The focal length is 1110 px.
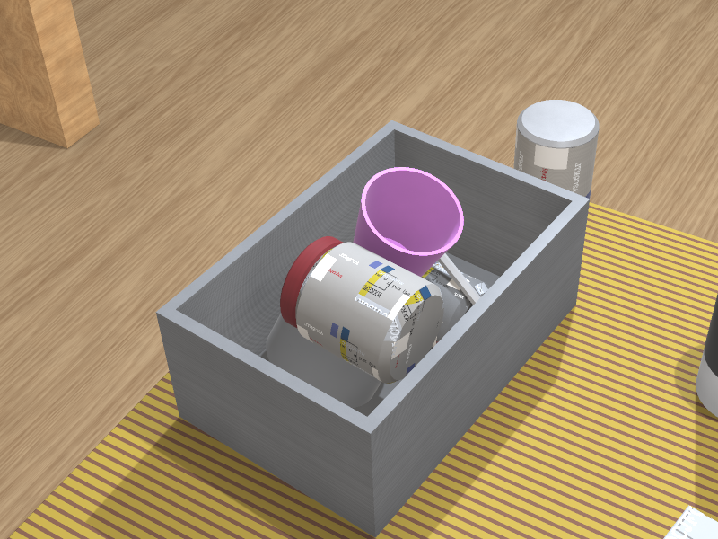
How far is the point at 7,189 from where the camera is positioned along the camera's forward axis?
96.41 inches

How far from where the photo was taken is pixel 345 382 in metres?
0.86

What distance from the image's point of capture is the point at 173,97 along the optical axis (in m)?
2.70

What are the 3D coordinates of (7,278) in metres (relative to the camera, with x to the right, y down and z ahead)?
(-0.706, 0.019, 2.232)

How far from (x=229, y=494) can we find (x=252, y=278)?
0.17 meters

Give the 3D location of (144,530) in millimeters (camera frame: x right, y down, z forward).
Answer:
(-160, 195, 829)

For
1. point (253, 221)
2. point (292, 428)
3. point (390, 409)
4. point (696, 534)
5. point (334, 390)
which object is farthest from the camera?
point (253, 221)

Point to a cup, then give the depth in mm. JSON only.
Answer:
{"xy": [408, 218], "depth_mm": 893}

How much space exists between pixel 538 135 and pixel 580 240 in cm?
11.7

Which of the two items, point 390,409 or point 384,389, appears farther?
point 384,389

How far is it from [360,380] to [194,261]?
1.43 meters

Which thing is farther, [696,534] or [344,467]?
[344,467]

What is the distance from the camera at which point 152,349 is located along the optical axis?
2.07 meters

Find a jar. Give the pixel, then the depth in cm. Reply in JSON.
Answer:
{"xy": [362, 307], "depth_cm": 77.5}

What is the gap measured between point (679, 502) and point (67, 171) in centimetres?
192.7

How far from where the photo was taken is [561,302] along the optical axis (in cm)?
95.3

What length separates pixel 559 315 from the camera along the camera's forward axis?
0.96m

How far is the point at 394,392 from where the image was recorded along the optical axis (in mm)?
762

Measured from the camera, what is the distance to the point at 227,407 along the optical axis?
2.775ft
